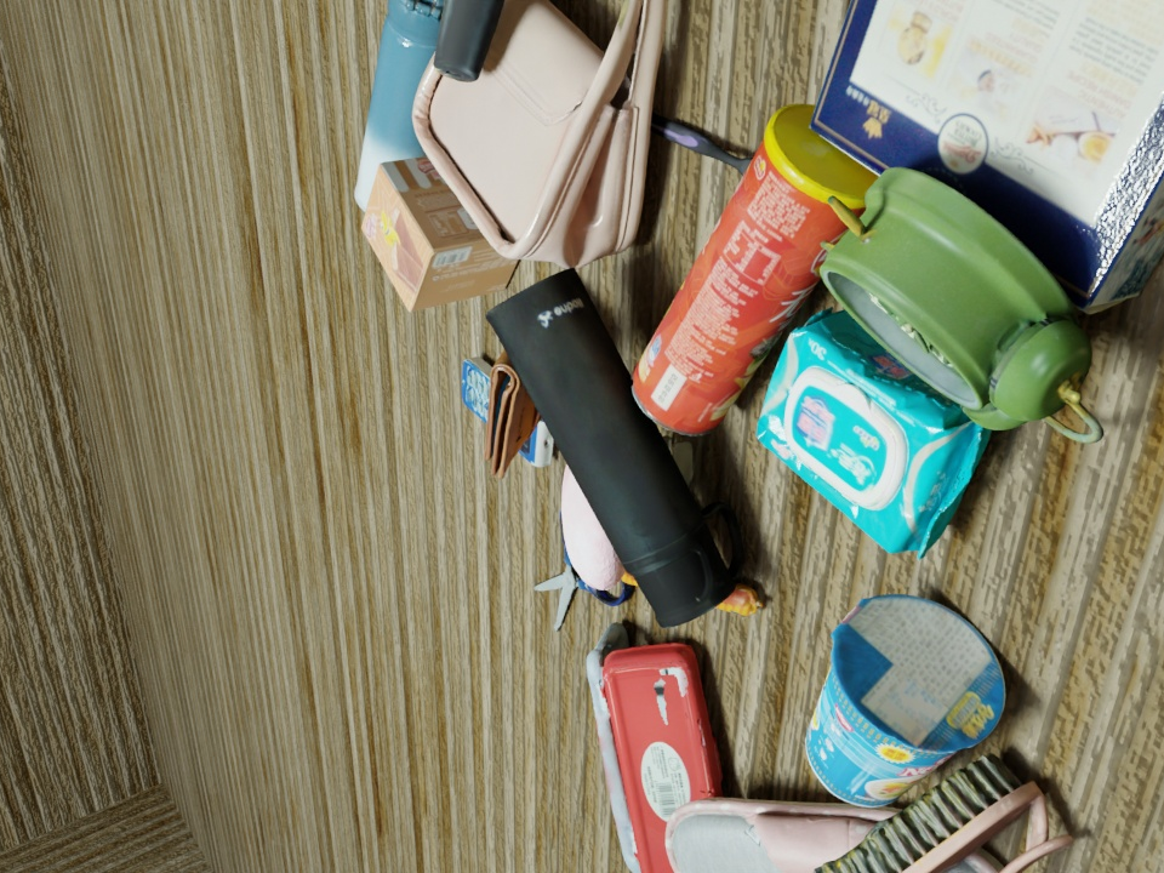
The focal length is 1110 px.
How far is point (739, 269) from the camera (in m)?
0.62
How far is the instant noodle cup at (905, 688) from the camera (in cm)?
65.2
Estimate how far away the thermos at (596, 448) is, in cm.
75.6
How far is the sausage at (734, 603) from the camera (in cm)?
83.2
